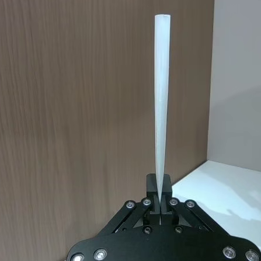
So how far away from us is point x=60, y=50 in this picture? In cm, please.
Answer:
30.7 cm
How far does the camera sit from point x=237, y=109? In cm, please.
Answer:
66.8 cm
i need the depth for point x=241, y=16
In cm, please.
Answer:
60.5 cm
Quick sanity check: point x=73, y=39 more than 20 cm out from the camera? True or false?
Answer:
True
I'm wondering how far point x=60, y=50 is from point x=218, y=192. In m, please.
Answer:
0.481 m
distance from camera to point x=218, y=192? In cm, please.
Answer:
56.4 cm
